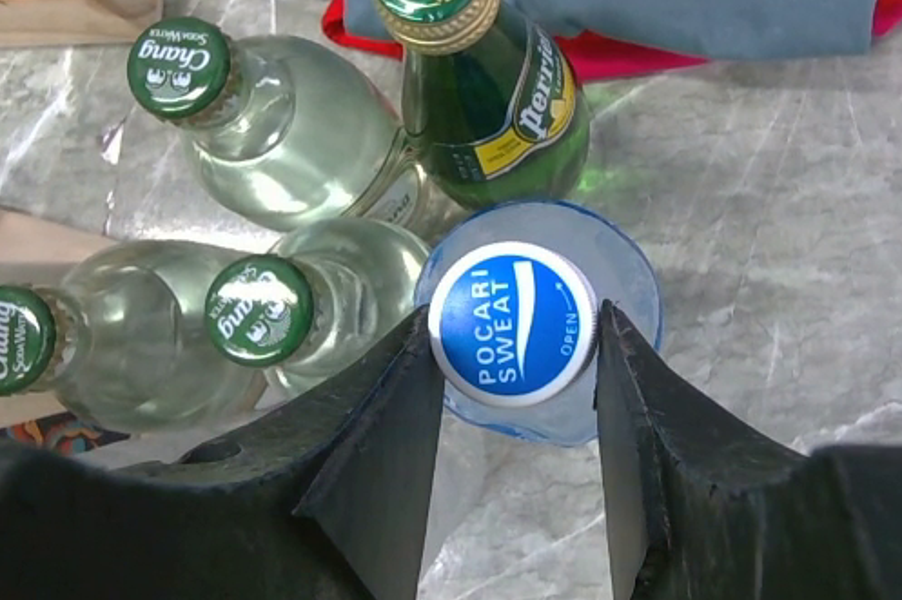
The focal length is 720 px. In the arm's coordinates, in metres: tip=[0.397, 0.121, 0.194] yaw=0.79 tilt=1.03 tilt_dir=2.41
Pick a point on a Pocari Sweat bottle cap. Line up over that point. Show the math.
Pocari Sweat bottle cap: pixel (512, 307)
Where the gripper would land: (517, 323)
Gap right in the image ≈ 0.001 m
Gap up in the image ≈ 0.003 m
Image right, in the arm's axes = (cos(yaw), sin(yaw)) = (cos(0.79), sin(0.79)) = (0.704, 0.710)
Image up, in the arm's axes = (-sin(yaw), cos(yaw)) = (-0.710, 0.704)
Move = gap right × image right + gap up × image up = 0.001 × (0.704, 0.710) + 0.003 × (-0.710, 0.704) = (-0.001, 0.003) m
New position = tip + move = (0.397, 0.121) + (-0.001, 0.003) = (0.396, 0.124) m
Distance to move = √((-0.001)² + 0.003²) = 0.003 m
Lined up before moving (within 0.02 m)? 0.003 < 0.02, so yes
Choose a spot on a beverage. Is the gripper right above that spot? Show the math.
Beverage: pixel (496, 113)
Where the gripper would land: (517, 323)
Gap right in the image ≈ -0.013 m
Gap up in the image ≈ 0.062 m
Image right, in the arm's axes = (cos(yaw), sin(yaw)) = (cos(0.79), sin(0.79)) = (0.704, 0.710)
Image up, in the arm's axes = (-sin(yaw), cos(yaw)) = (-0.710, 0.704)
Move = gap right × image right + gap up × image up = -0.013 × (0.704, 0.710) + 0.062 × (-0.710, 0.704) = (-0.053, 0.034) m
New position = tip + move = (0.397, 0.121) + (-0.053, 0.034) = (0.344, 0.155) m
Distance to move = √((-0.053)² + 0.034²) = 0.063 m
Lined up (within 0.02 m)? 0.063 ≥ 0.02, so no
